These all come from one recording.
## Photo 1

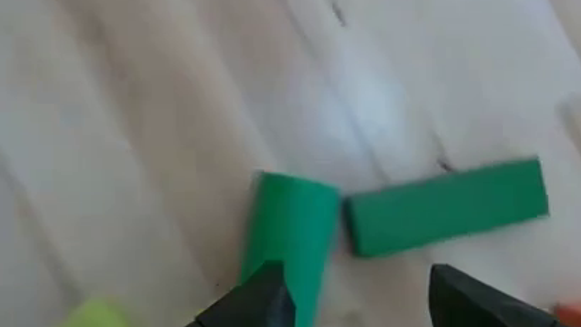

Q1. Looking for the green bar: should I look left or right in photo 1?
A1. Right.

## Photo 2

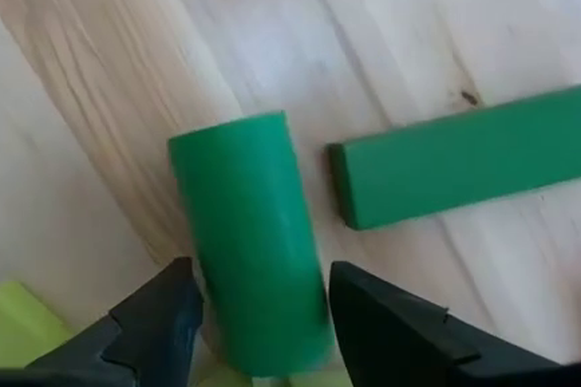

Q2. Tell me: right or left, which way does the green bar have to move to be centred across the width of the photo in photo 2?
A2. Left.

